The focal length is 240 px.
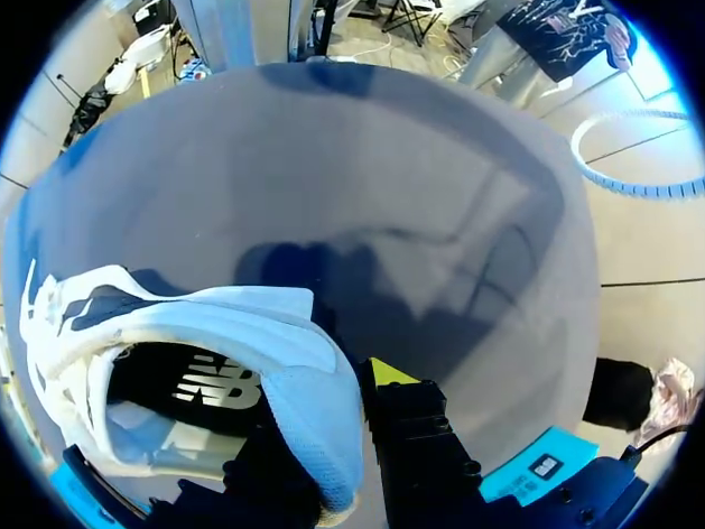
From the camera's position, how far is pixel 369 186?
220mm

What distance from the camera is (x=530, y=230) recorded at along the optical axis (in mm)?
267

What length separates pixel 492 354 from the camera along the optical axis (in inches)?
9.25

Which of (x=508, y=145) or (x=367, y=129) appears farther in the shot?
(x=508, y=145)

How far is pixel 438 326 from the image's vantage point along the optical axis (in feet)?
0.729

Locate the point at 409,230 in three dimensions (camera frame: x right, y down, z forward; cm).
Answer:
(5.5, -3.3, 22.4)

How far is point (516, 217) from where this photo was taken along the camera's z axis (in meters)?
0.261

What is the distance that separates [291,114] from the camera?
0.210m

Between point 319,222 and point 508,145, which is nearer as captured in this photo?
point 319,222

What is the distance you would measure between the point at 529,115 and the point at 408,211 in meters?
0.410

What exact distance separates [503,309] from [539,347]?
12.0 centimetres

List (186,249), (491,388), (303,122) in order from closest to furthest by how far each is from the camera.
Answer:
(186,249) < (303,122) < (491,388)

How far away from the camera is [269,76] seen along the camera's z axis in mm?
208

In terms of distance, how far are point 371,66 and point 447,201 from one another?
8.43 inches

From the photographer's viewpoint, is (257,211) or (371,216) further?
(371,216)

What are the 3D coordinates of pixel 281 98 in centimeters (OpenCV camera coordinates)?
(-7.9, -18.7, 20.9)

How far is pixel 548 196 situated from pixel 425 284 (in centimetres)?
30.5

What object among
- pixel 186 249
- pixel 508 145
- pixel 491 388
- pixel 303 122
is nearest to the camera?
pixel 186 249

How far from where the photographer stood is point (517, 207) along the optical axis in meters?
0.264

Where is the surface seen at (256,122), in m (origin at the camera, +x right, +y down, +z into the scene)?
(-0.101, -0.149, 0.202)

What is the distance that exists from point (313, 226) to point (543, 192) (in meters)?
0.371

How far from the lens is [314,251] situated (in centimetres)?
20.4

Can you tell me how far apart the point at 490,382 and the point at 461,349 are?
7.8 centimetres
